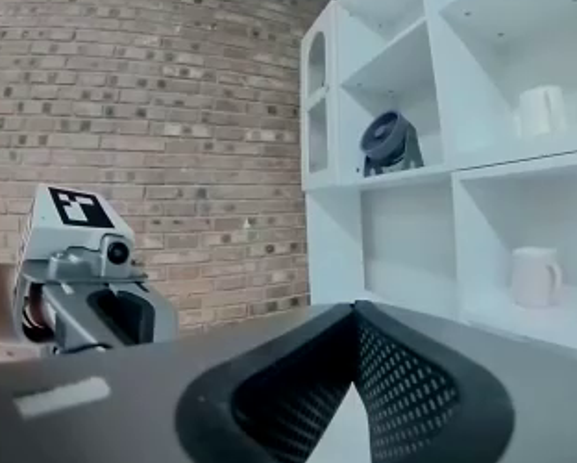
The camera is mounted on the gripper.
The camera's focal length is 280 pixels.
### Length of the straight line joining the cup at [533, 275] and point [380, 262], in cm?
About 75.4 cm

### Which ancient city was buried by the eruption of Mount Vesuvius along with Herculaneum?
Pompeii was buried along with Herculaneum in 79 AD.

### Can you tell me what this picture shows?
A robot gripper is in the foreground, with another robot arm on the left, a brick wall behind, and white shelves holding a dark fan-like object and pale mugs on the right.

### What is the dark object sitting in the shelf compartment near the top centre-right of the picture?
It looks like a small dark fan with a round front on a stand.

### I want to know how far the cup at [533, 275] is from the camera. Give it in cm.
About 36.2 cm

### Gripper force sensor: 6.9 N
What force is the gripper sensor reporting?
The gripper force sensor reports 6.9 N.

### Please verify whether the lens is less than 50 cm from point [335, 217]. Reply YES or NO.
NO

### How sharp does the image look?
Rather soft and slightly blurry

